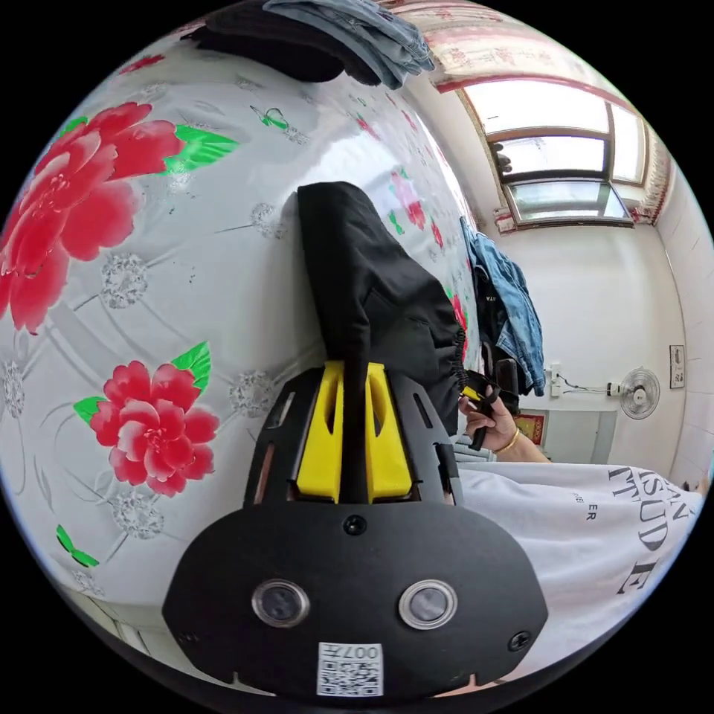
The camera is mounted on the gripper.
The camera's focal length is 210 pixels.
Is the surface at column 241, row 526 farther from the camera than the surface at column 184, row 428? Reply YES or NO.
Answer: NO
Judging from the image, how far is the surface at column 484, row 227 from the surface at column 445, row 276?
Answer: It comes to 93.1 in.
What's the range from the camera to the surface at column 445, row 276?
Answer: It's 16.0 in away.
What depth does the camera see the surface at column 484, row 227 at?
Answer: Somewhere near 73.4 in.
Looking at this photo, would you say the surface at column 320, row 355 is nearer to the camera than the surface at column 451, row 271? Reply YES or NO.
Answer: YES
